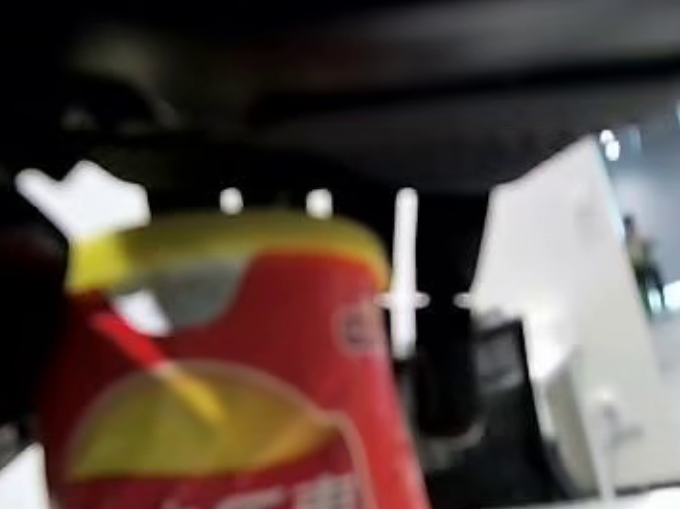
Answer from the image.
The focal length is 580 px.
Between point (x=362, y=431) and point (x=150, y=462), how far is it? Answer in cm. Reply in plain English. Just about 3.1 cm.
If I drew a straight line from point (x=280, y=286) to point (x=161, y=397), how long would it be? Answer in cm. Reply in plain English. My estimate is 2.4 cm.
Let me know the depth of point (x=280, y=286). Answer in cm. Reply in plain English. I'd estimate 8.9 cm.
